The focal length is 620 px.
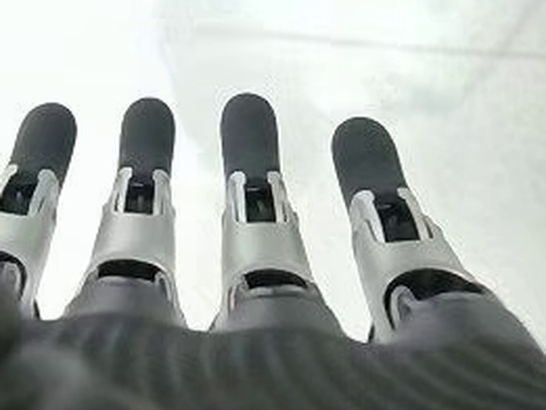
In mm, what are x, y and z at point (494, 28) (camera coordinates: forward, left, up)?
(578, -189, 156)

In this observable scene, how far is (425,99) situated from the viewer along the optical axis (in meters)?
0.600

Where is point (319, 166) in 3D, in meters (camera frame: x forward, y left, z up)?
(0.622, -0.043, 0.038)

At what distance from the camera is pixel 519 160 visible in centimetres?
62.4

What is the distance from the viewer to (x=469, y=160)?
0.624 m

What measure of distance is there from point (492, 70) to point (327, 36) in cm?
14.6

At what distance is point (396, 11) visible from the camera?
22.40 inches

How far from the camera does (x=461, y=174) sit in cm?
62.9

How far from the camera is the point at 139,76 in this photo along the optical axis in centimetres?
57.5

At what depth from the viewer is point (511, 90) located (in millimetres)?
600

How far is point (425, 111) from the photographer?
604 millimetres

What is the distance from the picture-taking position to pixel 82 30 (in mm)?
557

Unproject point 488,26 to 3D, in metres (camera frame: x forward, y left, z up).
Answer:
(0.577, -0.184, 0.158)
